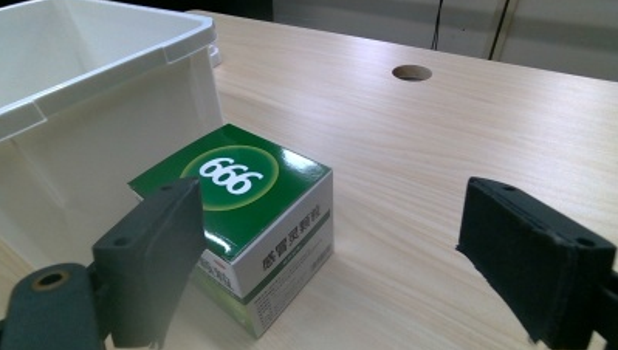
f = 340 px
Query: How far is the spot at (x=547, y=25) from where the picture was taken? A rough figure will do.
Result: 118 cm
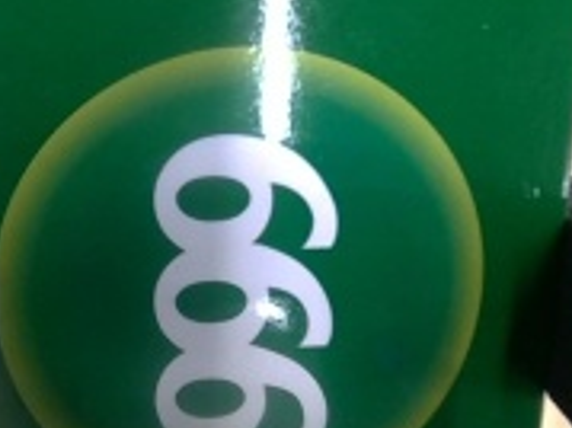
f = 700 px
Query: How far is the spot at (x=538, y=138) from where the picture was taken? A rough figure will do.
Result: 8 cm
